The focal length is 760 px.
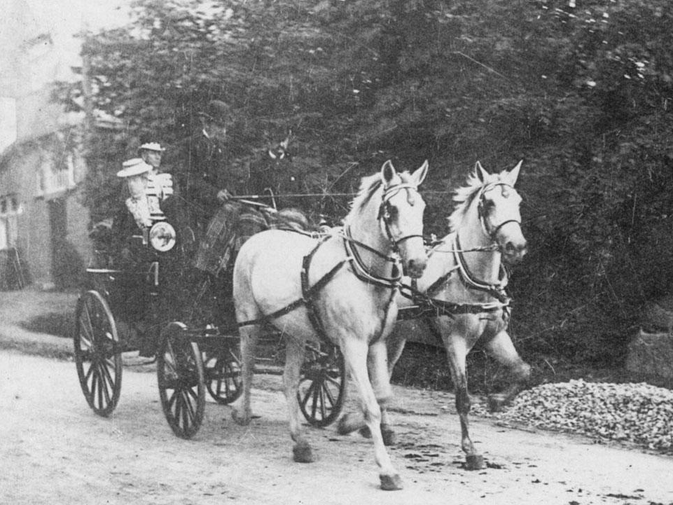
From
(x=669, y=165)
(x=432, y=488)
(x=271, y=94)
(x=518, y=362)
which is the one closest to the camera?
(x=432, y=488)

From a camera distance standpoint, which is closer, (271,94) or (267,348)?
(267,348)

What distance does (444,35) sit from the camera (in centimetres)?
799

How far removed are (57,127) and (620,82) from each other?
17.1 ft

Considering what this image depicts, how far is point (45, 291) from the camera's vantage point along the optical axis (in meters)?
6.96

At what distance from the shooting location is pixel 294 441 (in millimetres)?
5875

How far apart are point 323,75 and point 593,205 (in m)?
3.41

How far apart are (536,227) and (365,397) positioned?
344 cm

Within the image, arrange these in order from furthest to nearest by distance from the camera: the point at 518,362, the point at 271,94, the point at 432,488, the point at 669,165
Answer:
the point at 271,94, the point at 669,165, the point at 518,362, the point at 432,488

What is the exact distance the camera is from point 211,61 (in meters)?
8.86

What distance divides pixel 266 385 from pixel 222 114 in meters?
3.38

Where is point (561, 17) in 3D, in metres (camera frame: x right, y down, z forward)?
(2.10, -2.20, 7.13)

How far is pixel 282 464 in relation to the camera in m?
5.70

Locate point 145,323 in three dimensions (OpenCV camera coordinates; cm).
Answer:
(-174, 64, 692)

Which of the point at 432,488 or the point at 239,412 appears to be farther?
the point at 239,412

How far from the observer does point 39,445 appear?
5220 millimetres

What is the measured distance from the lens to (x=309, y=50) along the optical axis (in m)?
8.87

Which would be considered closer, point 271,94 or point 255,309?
point 255,309

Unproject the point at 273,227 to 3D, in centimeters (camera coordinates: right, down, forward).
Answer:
(-58, -22, 697)

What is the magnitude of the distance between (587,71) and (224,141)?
355 centimetres

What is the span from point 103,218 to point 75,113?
1.42 meters

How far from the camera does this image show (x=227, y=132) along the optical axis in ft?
28.0

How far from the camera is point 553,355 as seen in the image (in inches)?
325
